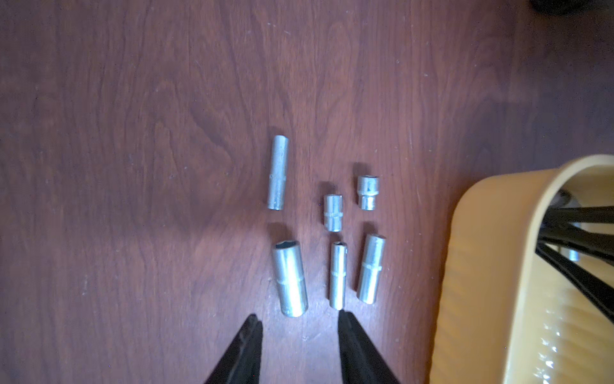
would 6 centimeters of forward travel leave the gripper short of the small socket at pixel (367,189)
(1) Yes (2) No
(1) Yes

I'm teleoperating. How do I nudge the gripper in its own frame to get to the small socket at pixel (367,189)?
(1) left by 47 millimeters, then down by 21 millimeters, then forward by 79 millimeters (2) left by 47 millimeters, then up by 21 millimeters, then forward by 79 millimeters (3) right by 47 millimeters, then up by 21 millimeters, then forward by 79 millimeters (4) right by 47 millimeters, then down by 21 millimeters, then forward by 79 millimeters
(3) right by 47 millimeters, then up by 21 millimeters, then forward by 79 millimeters

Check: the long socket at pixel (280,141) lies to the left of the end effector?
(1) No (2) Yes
(2) Yes

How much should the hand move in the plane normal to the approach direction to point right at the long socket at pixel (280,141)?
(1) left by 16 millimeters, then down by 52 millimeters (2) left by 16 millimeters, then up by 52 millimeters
(2) left by 16 millimeters, then up by 52 millimeters

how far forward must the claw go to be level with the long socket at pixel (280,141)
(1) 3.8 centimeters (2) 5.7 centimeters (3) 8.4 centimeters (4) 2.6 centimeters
(3) 8.4 centimeters

